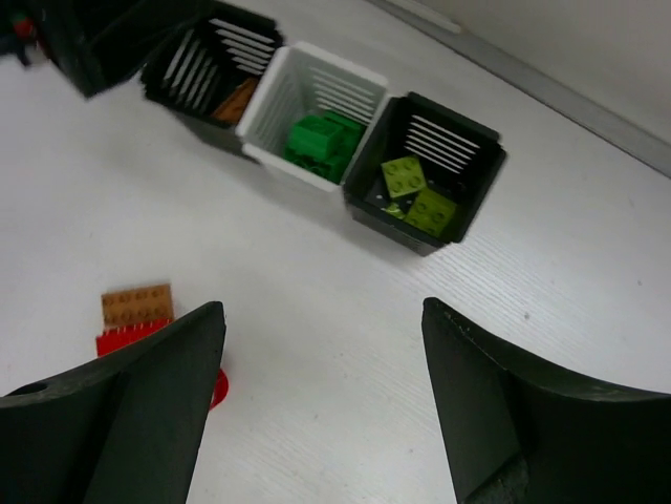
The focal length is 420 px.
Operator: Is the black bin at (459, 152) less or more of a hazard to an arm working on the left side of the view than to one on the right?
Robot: Less
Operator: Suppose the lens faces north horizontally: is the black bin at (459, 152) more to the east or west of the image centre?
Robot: East
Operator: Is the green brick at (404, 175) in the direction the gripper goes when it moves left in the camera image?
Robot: No
